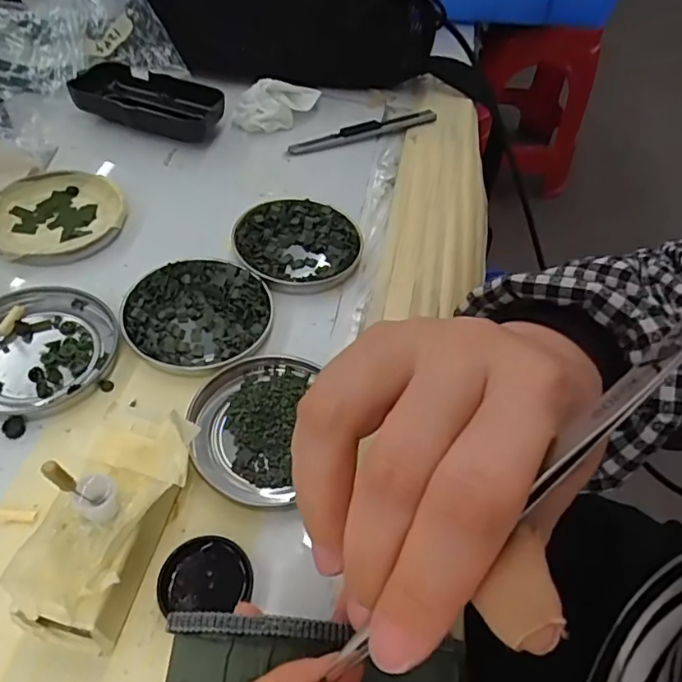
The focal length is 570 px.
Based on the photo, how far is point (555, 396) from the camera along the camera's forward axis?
0.139 meters

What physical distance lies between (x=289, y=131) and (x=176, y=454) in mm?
296

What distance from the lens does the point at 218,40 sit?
1.688 ft

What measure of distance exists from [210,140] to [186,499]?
0.276m

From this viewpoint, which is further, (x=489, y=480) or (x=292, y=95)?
(x=292, y=95)

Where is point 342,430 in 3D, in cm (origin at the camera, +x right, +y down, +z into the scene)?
(0.0, 2.2, 14.2)

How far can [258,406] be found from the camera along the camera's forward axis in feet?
0.905

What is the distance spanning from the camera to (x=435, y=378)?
0.486ft

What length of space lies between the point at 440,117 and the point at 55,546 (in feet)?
1.377

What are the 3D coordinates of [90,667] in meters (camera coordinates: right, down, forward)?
(-0.091, 0.119, 0.209)

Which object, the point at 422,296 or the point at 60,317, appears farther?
the point at 422,296

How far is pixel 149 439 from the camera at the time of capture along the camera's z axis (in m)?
0.230

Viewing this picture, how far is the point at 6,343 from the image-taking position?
0.295 m

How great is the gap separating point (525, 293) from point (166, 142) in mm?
297

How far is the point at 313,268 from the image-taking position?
1.140 feet

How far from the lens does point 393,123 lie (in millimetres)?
454

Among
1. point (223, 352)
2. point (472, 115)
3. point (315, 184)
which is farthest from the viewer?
point (472, 115)

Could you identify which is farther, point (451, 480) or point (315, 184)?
point (315, 184)

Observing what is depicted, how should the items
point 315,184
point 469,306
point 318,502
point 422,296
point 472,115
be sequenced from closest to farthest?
point 318,502 → point 469,306 → point 422,296 → point 315,184 → point 472,115

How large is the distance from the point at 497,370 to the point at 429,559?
50 mm

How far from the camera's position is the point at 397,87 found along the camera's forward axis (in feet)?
1.653

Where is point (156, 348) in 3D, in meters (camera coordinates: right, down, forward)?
(-0.094, 0.004, 0.291)

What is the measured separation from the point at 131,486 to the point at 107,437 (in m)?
0.026
